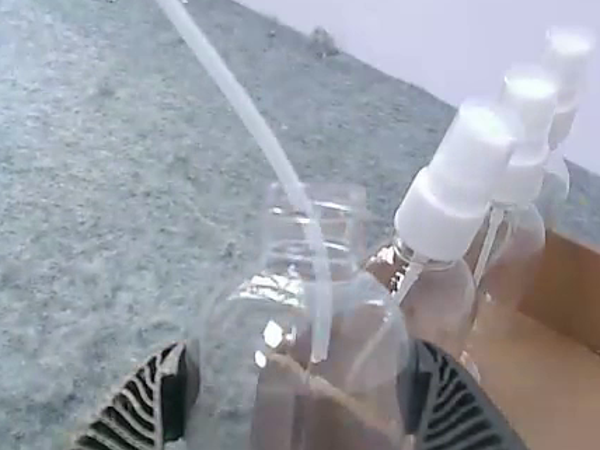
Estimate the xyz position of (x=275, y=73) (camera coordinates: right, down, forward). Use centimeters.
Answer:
(-1.7, -10.8, 45.4)

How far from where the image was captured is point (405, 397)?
119mm

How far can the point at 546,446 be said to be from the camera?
0.826 feet

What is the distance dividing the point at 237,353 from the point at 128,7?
441mm

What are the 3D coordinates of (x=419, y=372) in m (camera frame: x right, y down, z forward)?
(0.022, 0.028, 0.117)

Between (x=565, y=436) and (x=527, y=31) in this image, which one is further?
(x=527, y=31)

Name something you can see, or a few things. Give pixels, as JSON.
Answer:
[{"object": "clear open-necked bottle", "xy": [299, 355]}]

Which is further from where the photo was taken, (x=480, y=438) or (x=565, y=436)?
(x=565, y=436)

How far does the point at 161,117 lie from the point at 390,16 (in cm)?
20.6

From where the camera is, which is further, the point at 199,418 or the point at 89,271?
the point at 89,271

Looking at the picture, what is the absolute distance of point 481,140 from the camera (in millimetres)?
157

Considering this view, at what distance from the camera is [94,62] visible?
0.426 metres

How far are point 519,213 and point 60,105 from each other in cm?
28.1

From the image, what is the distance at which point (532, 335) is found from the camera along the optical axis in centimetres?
29.4

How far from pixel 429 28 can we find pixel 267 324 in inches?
15.84

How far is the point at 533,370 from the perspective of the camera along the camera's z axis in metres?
0.279

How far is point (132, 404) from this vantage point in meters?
0.106

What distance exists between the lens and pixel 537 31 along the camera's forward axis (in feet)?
1.369
